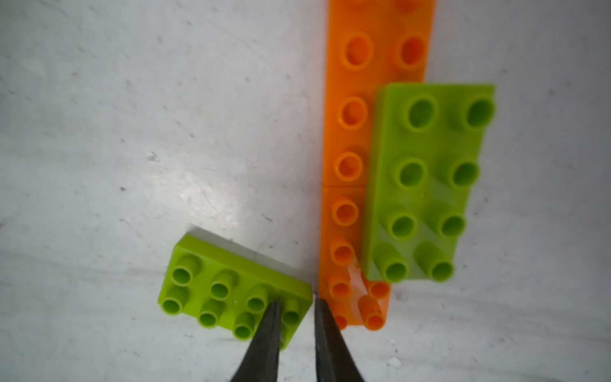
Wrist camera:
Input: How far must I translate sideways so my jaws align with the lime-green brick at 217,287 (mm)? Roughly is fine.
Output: left by 36
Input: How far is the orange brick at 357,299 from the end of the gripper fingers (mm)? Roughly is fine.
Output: 26
